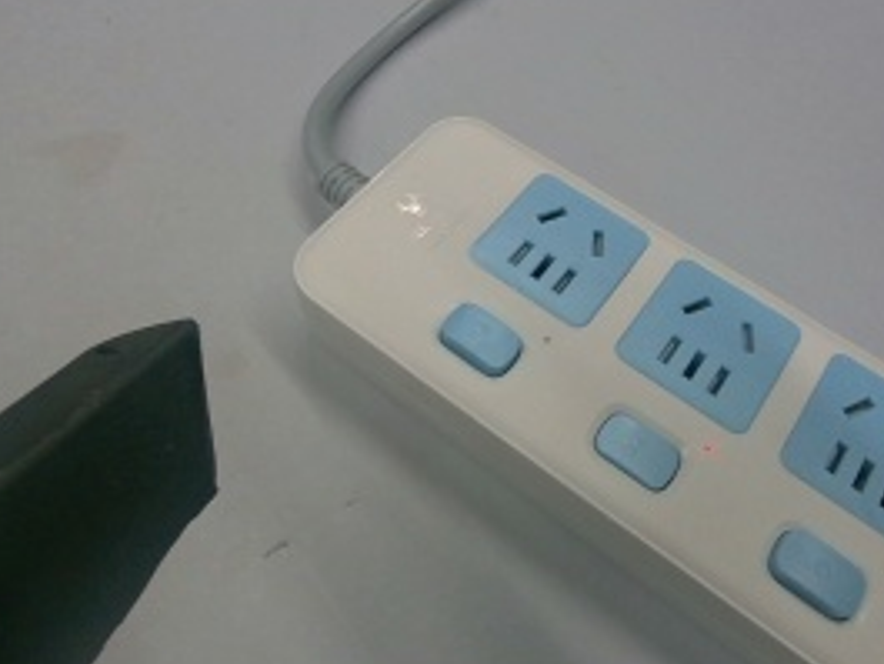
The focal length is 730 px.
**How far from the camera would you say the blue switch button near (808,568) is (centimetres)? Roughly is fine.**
14 centimetres

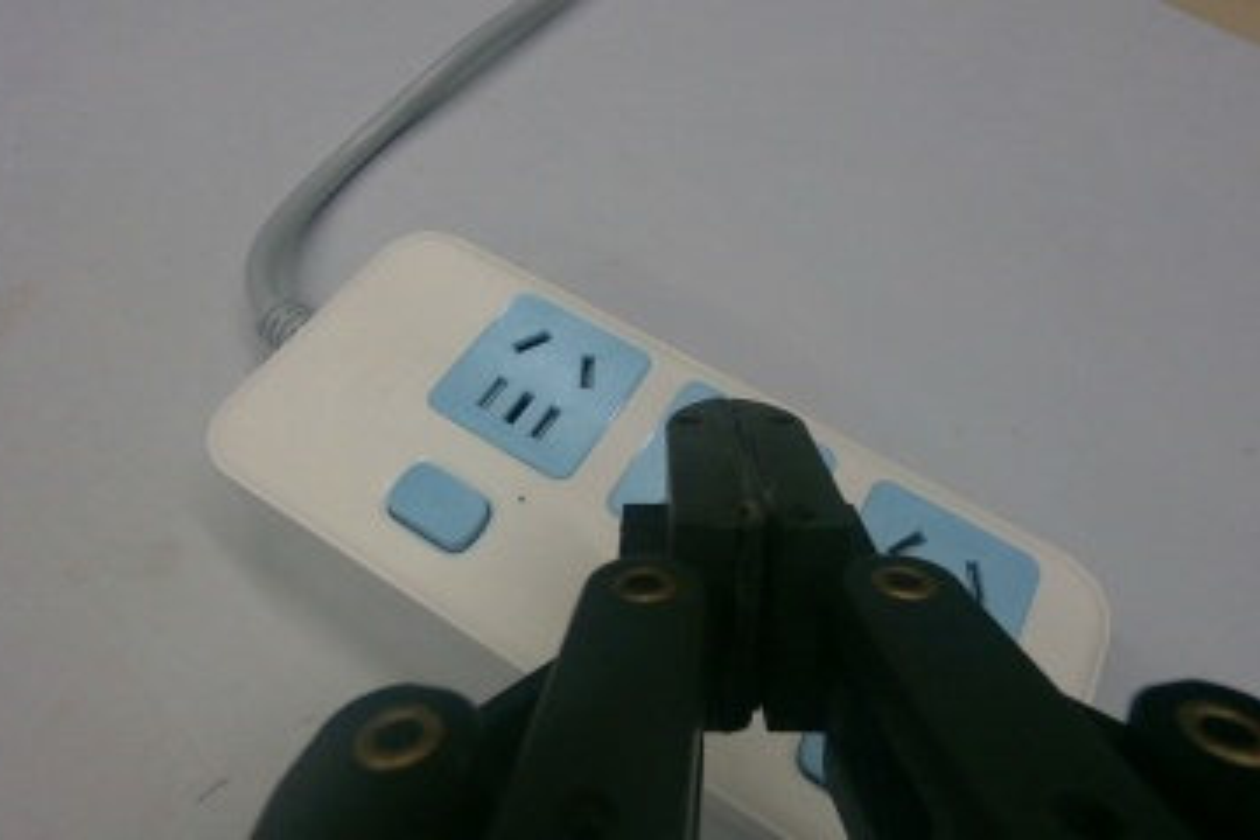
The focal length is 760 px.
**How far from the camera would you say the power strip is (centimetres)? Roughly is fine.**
15 centimetres

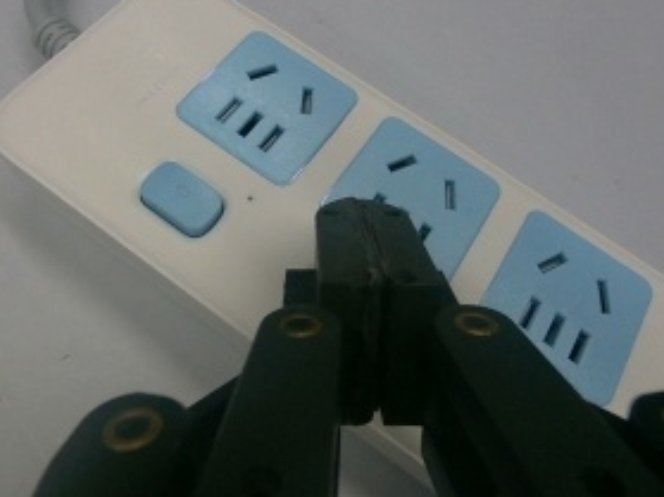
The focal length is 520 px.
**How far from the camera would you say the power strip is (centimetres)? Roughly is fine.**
12 centimetres

